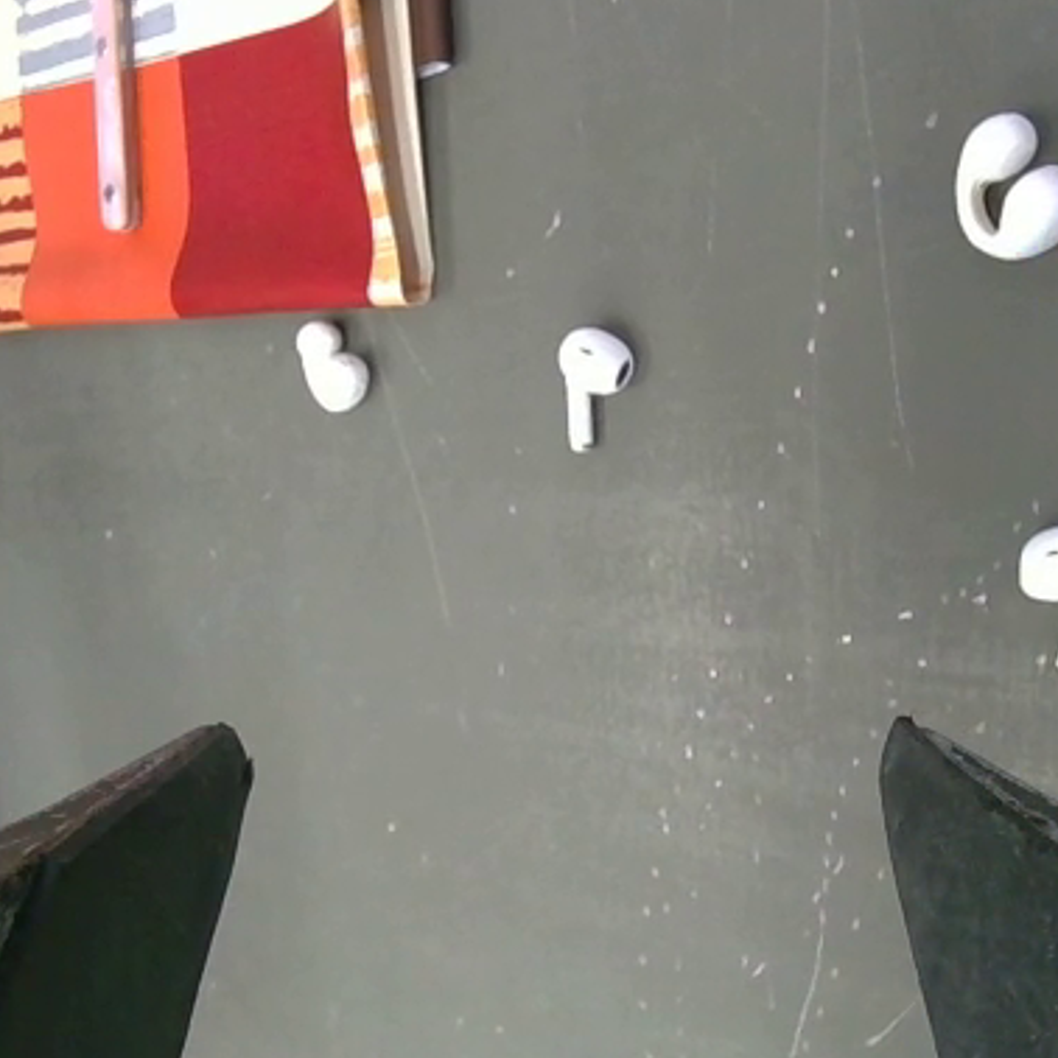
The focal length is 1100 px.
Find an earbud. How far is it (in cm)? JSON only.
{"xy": [1048, 202], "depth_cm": 20.7}
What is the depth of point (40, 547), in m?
0.45
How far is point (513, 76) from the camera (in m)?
0.28
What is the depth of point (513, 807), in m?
0.33
